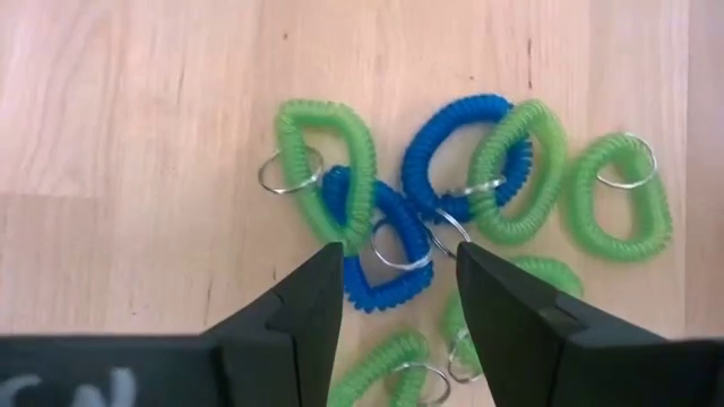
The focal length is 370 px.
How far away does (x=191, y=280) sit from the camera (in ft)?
0.462

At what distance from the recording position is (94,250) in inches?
5.38

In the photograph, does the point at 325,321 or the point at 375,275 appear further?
the point at 375,275

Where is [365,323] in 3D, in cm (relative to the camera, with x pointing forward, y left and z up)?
(14.4, -0.1, -4.7)

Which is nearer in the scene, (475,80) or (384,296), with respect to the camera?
(384,296)

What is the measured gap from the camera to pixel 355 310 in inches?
5.71

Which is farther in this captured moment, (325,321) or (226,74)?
(226,74)

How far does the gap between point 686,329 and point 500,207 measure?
0.364ft

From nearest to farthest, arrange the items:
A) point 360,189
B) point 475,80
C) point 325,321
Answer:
point 325,321
point 360,189
point 475,80

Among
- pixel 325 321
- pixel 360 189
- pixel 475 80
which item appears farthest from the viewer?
pixel 475 80

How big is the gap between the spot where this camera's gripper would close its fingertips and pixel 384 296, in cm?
3.1

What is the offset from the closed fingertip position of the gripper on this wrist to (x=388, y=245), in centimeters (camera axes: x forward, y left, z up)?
(3.4, 0.0, 0.2)

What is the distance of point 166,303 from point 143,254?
0.068ft

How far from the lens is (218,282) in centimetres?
14.2

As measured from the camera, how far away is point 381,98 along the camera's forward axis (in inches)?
6.11

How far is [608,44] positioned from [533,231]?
10.1cm

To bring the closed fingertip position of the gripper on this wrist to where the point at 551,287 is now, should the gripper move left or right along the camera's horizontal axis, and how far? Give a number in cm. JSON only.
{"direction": "right", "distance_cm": 2.8}

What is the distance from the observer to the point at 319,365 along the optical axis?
8.3 centimetres

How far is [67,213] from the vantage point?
0.448 ft

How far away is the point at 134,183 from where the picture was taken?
14.0 cm

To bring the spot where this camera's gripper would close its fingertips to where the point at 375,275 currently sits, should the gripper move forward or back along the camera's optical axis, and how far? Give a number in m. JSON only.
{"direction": "forward", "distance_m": 0.033}

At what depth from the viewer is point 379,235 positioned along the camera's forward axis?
0.468 feet

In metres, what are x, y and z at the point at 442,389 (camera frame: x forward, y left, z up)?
(0.147, -0.032, -0.075)

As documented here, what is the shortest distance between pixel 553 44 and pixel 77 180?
208 millimetres

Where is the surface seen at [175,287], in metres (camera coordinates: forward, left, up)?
(0.140, 0.071, -0.032)

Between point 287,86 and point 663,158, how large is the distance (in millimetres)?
175
